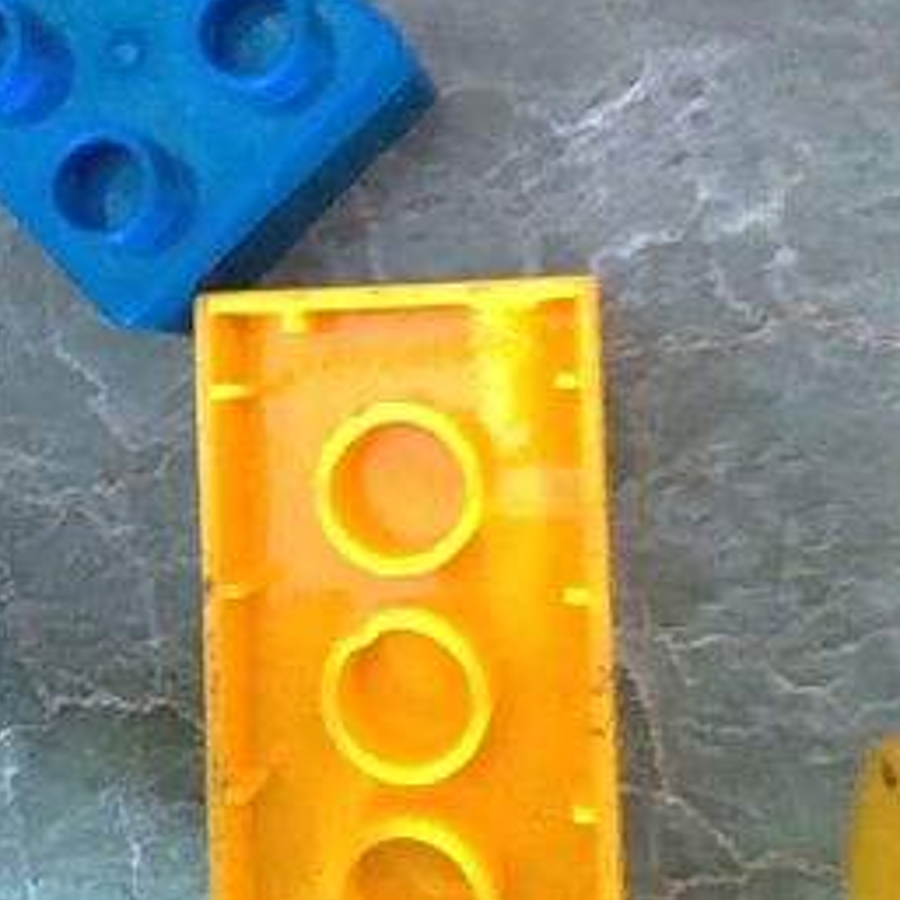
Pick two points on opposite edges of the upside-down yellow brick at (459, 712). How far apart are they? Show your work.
Real size ≈ 3.2 cm
Opposite edges: (207, 720), (617, 708)
Apparent size = √((617 − 207)² + (720 − 708)²) = 410 px
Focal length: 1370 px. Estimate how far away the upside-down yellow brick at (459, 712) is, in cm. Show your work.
Distance from the camera = focal length × real size ÷ apparent size = 1370 × 3.2 ÷ 410 = 10.7 cm
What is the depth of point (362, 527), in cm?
10.8
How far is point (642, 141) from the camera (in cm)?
11.6
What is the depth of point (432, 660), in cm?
10.7
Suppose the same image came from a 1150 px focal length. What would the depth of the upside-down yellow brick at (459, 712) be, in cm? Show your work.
Distance from the camera = focal length × real size ÷ apparent size = 1150 × 3.2 ÷ 410 = 9.0 cm
